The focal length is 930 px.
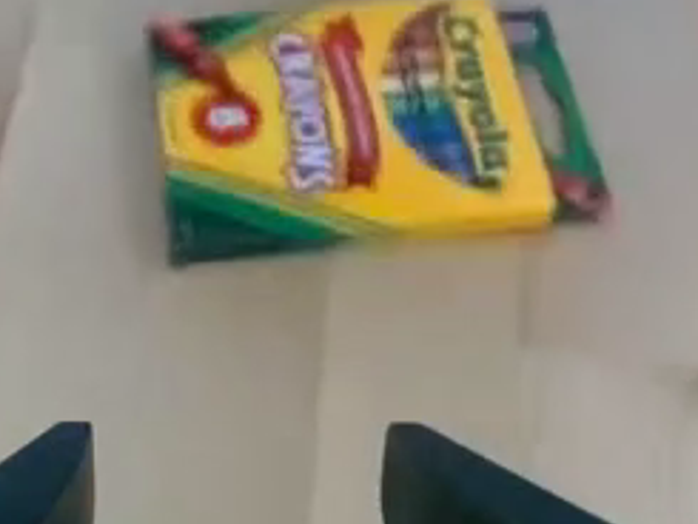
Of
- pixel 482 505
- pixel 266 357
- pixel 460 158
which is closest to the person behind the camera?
pixel 482 505

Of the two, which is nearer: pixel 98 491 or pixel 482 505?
pixel 482 505

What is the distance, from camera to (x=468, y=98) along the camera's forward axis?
0.849 feet

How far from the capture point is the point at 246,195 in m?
0.237

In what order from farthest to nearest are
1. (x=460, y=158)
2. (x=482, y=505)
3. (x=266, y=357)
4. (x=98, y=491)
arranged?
(x=460, y=158) → (x=266, y=357) → (x=98, y=491) → (x=482, y=505)

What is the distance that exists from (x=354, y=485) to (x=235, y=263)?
0.210 feet

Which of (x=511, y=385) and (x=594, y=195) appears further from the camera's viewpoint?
(x=594, y=195)

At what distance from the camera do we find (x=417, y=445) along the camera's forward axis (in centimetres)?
10.2

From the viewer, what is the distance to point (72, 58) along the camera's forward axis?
26.2cm

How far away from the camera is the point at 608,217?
0.856 ft

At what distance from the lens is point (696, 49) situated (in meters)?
0.290

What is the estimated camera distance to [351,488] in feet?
0.715

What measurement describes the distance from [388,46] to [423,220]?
5.3 cm

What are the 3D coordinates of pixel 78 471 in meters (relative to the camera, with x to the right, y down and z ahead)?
(-0.026, 0.021, 0.086)

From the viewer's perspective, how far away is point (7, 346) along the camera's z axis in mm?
220

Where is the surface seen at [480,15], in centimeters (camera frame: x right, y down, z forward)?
(3.4, -6.8, 27.3)

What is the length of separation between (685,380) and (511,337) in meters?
0.042

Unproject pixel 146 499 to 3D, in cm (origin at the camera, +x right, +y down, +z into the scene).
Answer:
(-4.7, 5.6, 20.9)

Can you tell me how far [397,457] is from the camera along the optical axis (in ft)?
0.341

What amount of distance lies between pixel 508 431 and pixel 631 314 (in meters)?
0.046

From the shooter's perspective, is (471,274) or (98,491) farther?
(471,274)

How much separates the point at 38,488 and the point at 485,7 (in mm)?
225

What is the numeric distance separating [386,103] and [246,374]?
0.082 m
